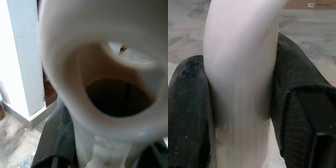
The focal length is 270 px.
Distance, the point at (264, 76) to the white dustpan handle located at (253, 27) (cm)?
1.7 centimeters
Which one's nearer, the white dustpan handle located at (253, 27) or the point at (238, 146)?
the white dustpan handle located at (253, 27)
Pick the nearer of the point at (225, 54) and the point at (239, 148).
the point at (225, 54)
what is distance of the point at (224, 21) to the camera
(in cm)
6.4 centimeters
Can you tell how far the point at (220, 66) is from the camera (cm)?
6.9 centimeters
Work out how far the point at (239, 89) is from the camera's viewpoint. (in cm)
7.3 centimeters
From the camera, how far is the point at (264, 76) (cm)?
7.4 centimeters
how far is the point at (220, 66) from the point at (238, 146) in real life
(in cm)
3.6 centimeters
